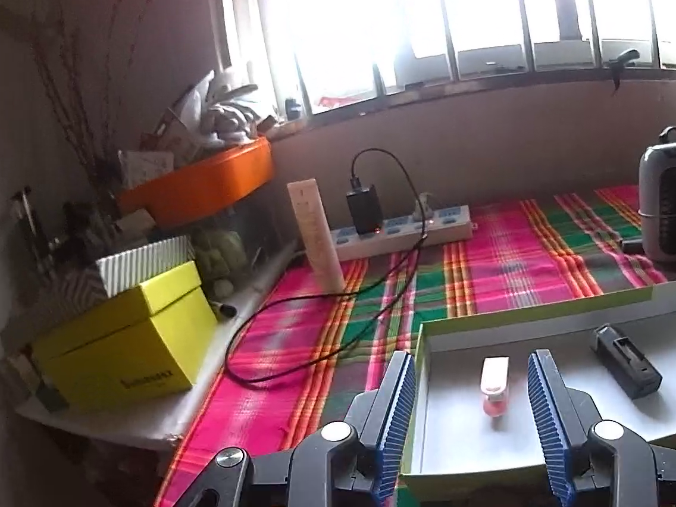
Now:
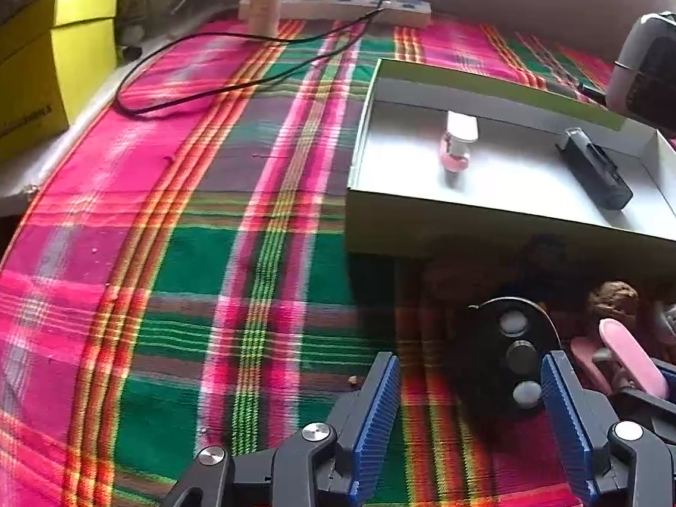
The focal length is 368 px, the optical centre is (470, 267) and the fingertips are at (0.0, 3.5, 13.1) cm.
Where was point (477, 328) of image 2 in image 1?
out of view
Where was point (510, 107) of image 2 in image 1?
[543, 325]
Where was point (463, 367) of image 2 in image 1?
out of view
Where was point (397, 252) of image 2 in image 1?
[452, 498]
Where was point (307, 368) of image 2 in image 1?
out of view
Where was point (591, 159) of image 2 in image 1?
[618, 357]
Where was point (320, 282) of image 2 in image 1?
out of view
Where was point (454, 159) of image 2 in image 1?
[494, 405]
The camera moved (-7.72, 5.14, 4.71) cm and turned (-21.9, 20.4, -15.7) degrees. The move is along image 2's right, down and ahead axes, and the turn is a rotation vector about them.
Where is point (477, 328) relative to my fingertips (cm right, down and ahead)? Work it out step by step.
In image 1: out of view, so can't triangulate
Estimated depth ≈ 13.2 cm
Right of the camera = (x - centre x) × depth / focal length = (477 - 470) × 13.2 / 368 = 0.3 cm
Down from the camera = (y - centre y) × depth / focal length = (328 - 267) × 13.2 / 368 = 2.2 cm
From the fingertips = (right, down, depth) - fingertips = (0.3, 2.2, 13.2) - (0.0, 3.5, 13.1) = (0.3, -1.3, 0.1) cm
Between the fingers? maybe
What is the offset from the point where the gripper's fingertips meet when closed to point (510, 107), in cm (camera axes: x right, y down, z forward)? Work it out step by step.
In image 1: (543, 325)
Lens distortion: small
Corrected for the turn = (543, 325) rotated by (21.9, -20.4, 15.7) degrees = (412, 182)
Parallax in x = 412 - 510 = -98 px
Pixels from centre = 412 - 470 = -58 px
Depth = (focal length × move right - pixels from centre × move ahead) / parallax = (368 × (-7.72) - (-58) × 4.71) / (-98) = (-2840.96 - (-273.18)) / (-98) = -2567.78 / (-98) = 26.2 cm
Right of the camera ≈ 3.0 cm
Down from the camera ≈ -12.3 cm
From the fingertips = (right, down, depth) - fingertips = (3.0, -12.3, 26.2) - (0.0, 3.5, 13.1) = (3.0, -15.8, 13.1) cm
Between the fingers? no
